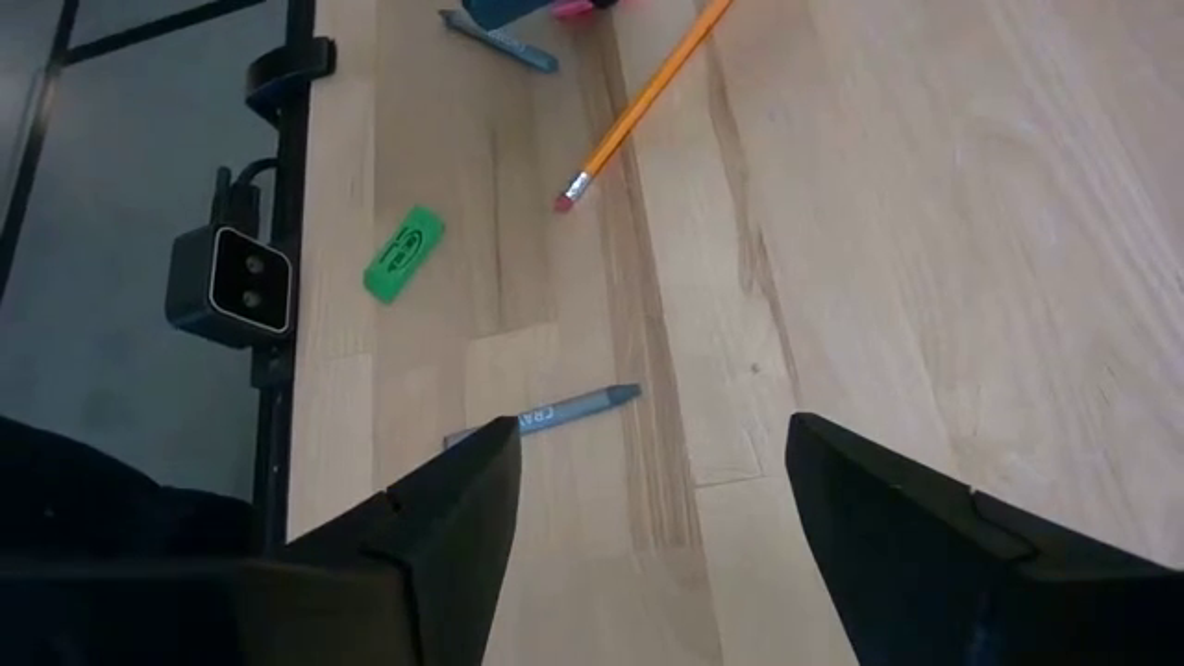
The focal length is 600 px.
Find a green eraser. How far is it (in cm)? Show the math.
Pixel: (413, 241)
Opposite edges: (372, 294), (434, 213)
Apparent span = sqrt((434 - 372)^2 + (294 - 213)^2) = 102 px
Actual span: about 5.0 cm
Distance = focal length * actual span / apparent span = 600 * 5.0 / 102 = 29.4 cm
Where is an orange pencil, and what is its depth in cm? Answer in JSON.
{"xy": [561, 206], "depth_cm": 28.2}
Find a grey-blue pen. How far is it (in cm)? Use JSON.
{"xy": [568, 409], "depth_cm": 25.0}
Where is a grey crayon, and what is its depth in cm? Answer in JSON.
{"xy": [531, 56], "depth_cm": 31.1}
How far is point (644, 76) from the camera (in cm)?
29.6
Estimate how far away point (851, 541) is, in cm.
8.4
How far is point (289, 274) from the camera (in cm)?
30.1
